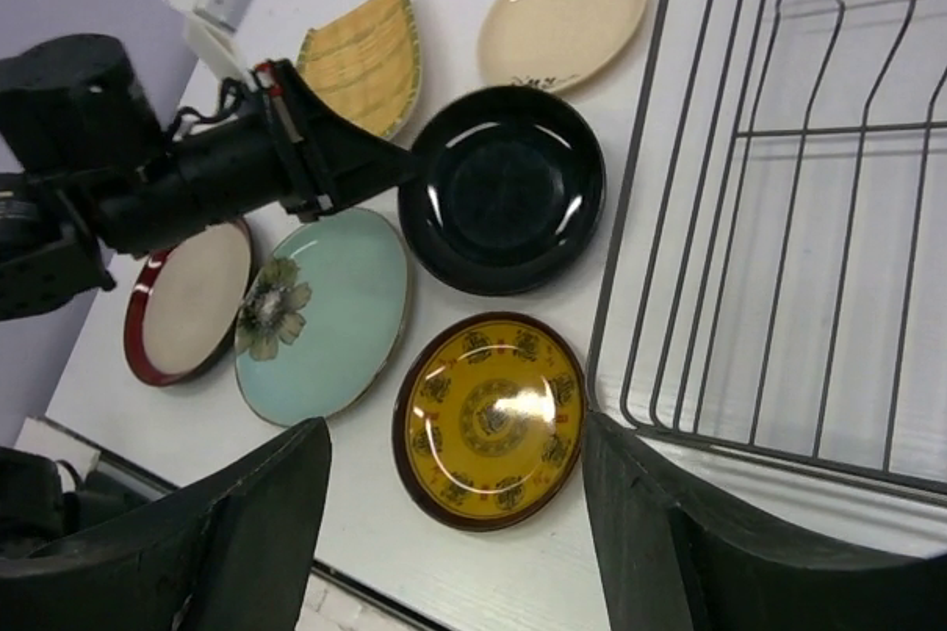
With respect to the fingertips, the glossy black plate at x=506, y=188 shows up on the right side of the frame.
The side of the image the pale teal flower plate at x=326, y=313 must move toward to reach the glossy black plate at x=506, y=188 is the right.
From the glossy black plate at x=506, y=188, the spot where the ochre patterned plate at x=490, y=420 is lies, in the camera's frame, 1.2 cm left, 16.5 cm down and 1.4 cm back.
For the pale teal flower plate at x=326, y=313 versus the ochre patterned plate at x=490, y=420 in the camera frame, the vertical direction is up.
